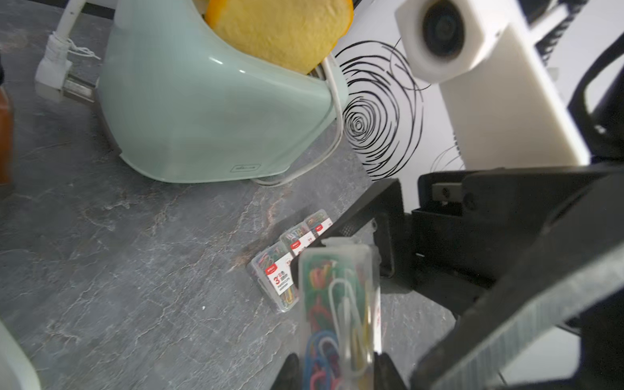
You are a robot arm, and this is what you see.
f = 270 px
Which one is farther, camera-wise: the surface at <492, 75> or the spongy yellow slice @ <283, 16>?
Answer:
spongy yellow slice @ <283, 16>
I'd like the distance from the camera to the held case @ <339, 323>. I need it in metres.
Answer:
0.077
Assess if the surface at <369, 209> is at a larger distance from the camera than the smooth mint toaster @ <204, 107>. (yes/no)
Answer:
no
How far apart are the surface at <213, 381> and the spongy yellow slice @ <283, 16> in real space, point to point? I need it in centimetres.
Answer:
29.8
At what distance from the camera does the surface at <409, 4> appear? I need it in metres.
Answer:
0.109
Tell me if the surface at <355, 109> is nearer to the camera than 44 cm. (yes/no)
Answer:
no
